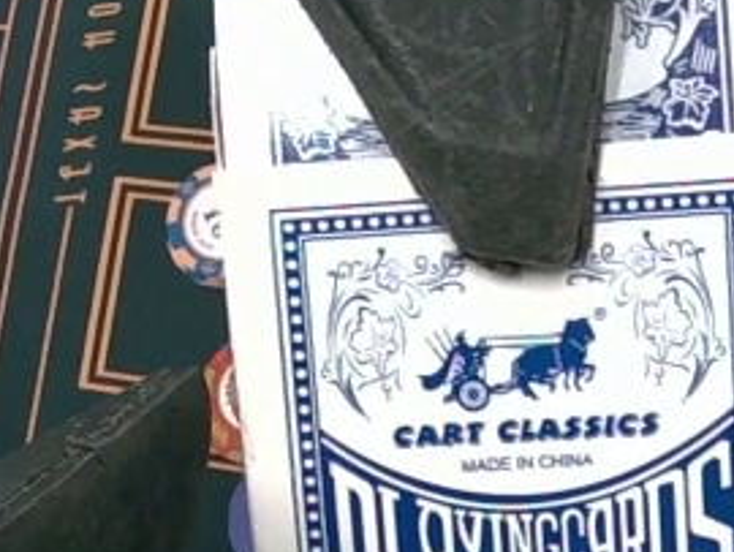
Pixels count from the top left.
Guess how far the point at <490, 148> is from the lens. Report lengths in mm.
I'd estimate 111 mm.

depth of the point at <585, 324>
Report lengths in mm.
Approximately 117 mm.

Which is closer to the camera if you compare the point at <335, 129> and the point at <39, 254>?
The point at <335, 129> is in front.

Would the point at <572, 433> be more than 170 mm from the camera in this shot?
Nope.

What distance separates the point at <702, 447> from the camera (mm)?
Its depth is about 116 mm.

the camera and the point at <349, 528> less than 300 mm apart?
Yep.

